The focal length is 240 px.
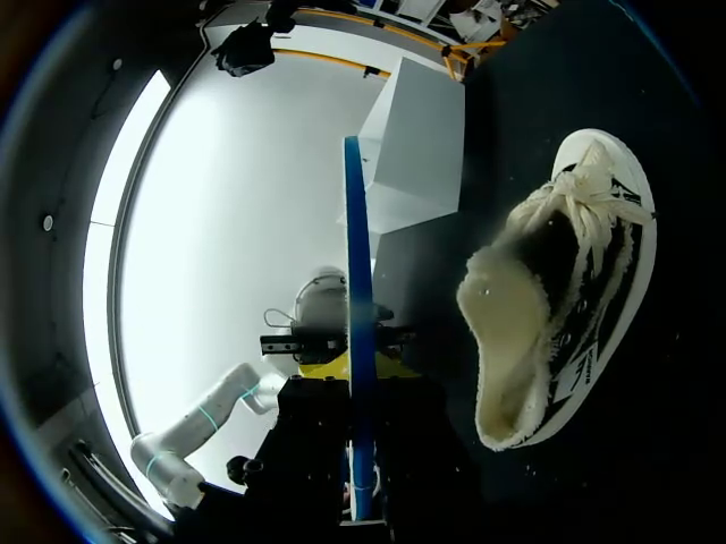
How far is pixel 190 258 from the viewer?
134.4 centimetres

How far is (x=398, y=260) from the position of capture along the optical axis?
1.790 feet

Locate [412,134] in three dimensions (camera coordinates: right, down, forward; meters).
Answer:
(0.076, -0.205, 0.321)

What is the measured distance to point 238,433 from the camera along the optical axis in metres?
1.357

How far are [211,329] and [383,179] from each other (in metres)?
1.621

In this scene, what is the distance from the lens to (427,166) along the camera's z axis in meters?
0.329

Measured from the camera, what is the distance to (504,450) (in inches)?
5.90

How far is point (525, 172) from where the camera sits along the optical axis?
211 mm

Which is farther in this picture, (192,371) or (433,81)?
(192,371)

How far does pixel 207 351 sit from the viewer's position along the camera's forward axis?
137.6cm

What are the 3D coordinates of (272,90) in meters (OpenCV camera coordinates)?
(-0.704, -1.395, 1.392)

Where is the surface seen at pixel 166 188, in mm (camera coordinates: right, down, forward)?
(-1469, -595, 1265)

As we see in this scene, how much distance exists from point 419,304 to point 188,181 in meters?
1.763

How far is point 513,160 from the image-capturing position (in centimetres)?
23.2

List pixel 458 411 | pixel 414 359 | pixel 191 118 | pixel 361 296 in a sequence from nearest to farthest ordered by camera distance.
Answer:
pixel 361 296 → pixel 458 411 → pixel 414 359 → pixel 191 118

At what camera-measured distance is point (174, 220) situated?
4.261ft

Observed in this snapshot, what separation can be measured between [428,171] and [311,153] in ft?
4.610

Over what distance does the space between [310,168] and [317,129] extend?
1.034 feet

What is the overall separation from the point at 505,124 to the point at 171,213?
190.3 cm

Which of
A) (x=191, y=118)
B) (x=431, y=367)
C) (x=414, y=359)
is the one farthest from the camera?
(x=191, y=118)

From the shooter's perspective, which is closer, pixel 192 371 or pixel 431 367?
pixel 431 367

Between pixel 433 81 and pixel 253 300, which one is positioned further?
pixel 253 300

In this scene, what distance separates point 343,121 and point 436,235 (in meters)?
1.540
